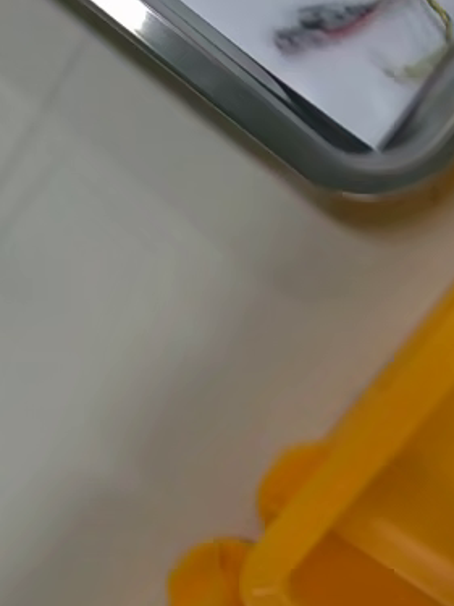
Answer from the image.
Could you estimate how far pixel 396,228 is from the camera?
approx. 253 mm

How far does the camera sit from pixel 50,408?
approx. 271 mm

Need depth of pixel 272,332 from the camera.
approx. 263 mm

distance pixel 453,555 and pixel 63,346
approx. 195 mm

i need the depth for pixel 217,197
approx. 254 mm

What's the range from the camera to pixel 453,555?
approx. 275 mm

